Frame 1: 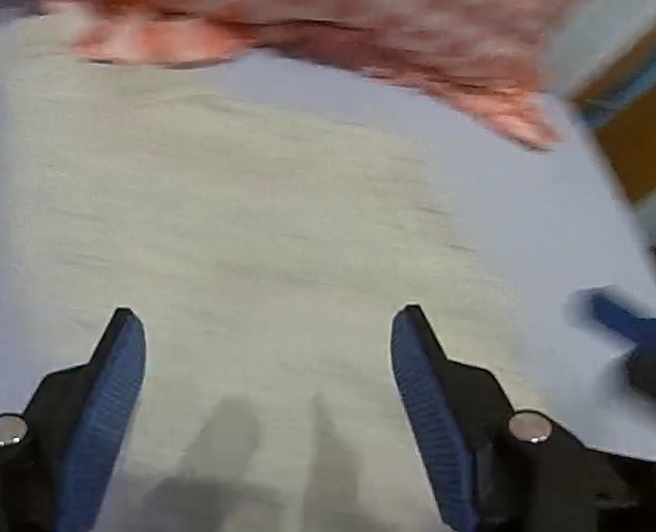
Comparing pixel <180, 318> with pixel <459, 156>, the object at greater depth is pixel <459, 156>.
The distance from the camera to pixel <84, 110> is 246 mm.
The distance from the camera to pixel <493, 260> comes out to 420 mm.
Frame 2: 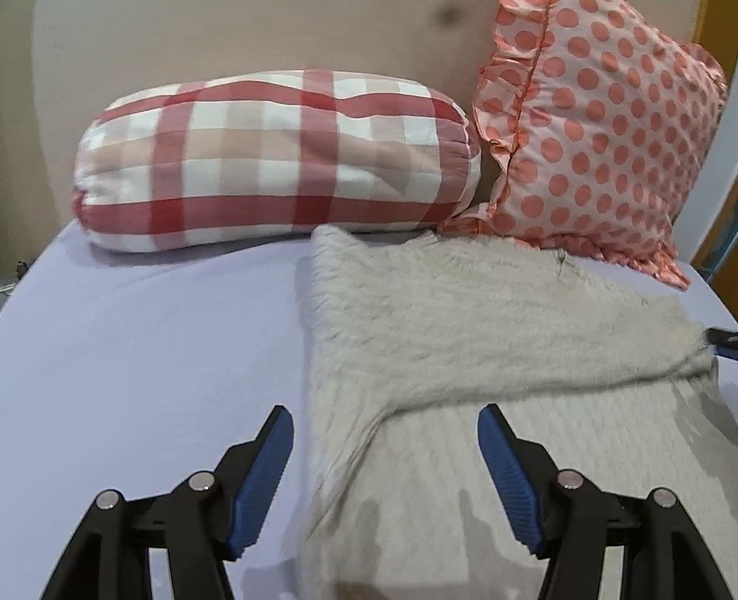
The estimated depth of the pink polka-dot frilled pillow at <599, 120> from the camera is 298 mm.
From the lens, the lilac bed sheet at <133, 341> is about 213 mm away.
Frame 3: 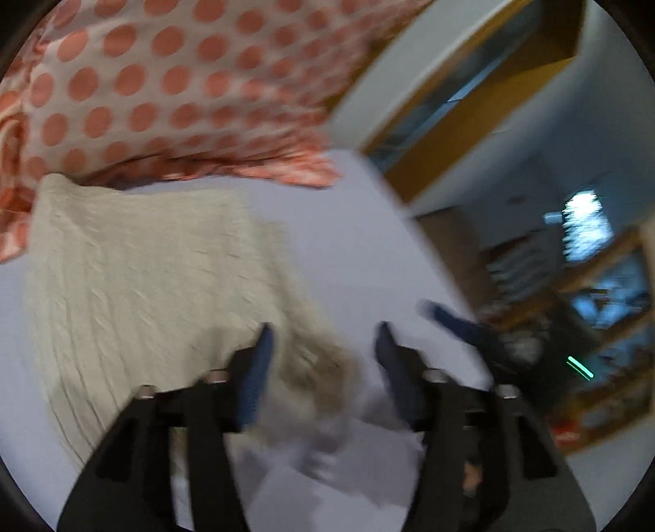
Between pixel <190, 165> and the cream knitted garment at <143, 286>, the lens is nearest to the cream knitted garment at <143, 286>.
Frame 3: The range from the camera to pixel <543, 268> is 2186 mm.
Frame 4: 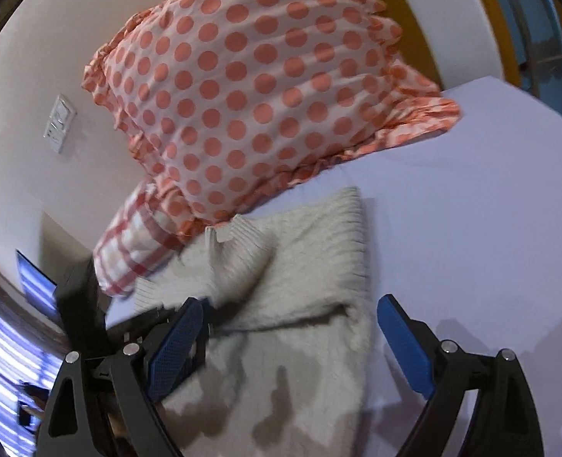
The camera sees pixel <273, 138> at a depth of 320 mm.
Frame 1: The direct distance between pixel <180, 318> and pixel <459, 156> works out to 311 mm.
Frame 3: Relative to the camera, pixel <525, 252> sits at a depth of 2338 mm.
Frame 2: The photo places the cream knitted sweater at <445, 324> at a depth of 273 mm.
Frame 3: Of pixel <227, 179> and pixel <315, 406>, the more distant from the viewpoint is pixel <227, 179>.
